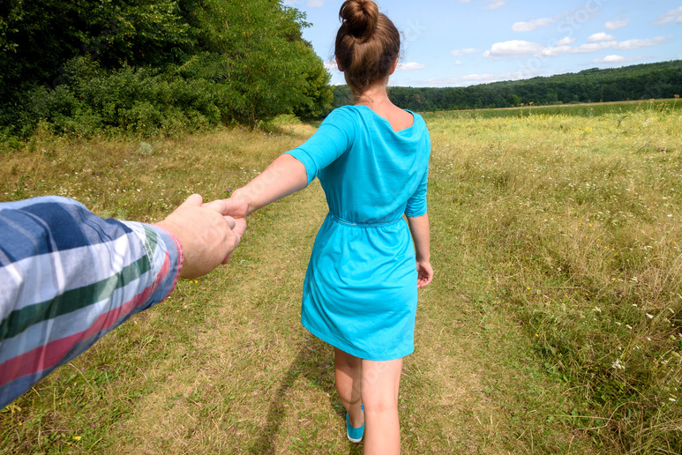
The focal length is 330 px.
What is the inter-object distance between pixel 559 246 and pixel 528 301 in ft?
3.48

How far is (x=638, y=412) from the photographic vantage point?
2489mm

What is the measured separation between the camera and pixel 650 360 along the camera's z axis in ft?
8.98

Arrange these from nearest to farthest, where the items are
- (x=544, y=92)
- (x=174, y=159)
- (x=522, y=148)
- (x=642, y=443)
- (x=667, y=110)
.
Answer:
(x=642, y=443), (x=174, y=159), (x=522, y=148), (x=667, y=110), (x=544, y=92)

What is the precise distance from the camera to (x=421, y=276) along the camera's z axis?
242 cm

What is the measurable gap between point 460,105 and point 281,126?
2863cm

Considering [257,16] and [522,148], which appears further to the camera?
[257,16]

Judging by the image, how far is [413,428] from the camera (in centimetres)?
257

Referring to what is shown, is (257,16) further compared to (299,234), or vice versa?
(257,16)

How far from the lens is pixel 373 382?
1.64 meters

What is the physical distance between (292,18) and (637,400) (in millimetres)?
19103

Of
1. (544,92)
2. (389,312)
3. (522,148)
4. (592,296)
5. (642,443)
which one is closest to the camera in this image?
(389,312)

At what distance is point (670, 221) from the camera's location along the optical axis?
14.6 feet

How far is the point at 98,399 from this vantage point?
2.33m

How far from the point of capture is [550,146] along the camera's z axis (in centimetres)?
1065

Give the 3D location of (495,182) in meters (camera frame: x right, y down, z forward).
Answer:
(3.30, -1.00, 7.50)

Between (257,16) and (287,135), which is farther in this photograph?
(287,135)

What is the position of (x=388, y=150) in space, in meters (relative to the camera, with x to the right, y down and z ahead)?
(0.20, -0.35, 1.47)

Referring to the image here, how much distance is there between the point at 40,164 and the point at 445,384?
25.5 feet

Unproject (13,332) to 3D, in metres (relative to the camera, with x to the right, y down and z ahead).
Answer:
(-0.55, 0.18, 0.52)

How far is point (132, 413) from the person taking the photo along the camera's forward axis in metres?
2.33

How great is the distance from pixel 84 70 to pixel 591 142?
54.4 feet

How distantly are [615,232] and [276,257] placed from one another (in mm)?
4368
